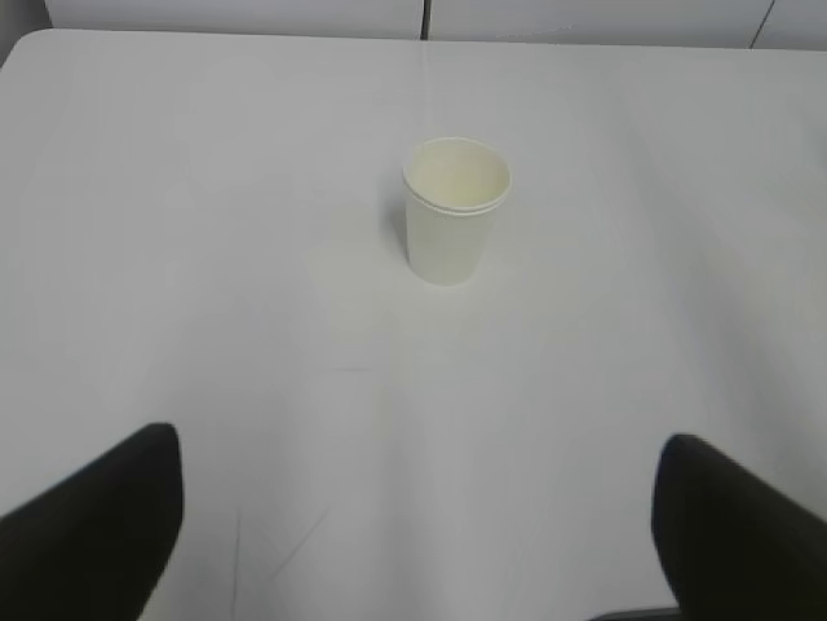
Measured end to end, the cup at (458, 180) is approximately 97 millimetres.
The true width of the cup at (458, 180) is 58 millimetres.
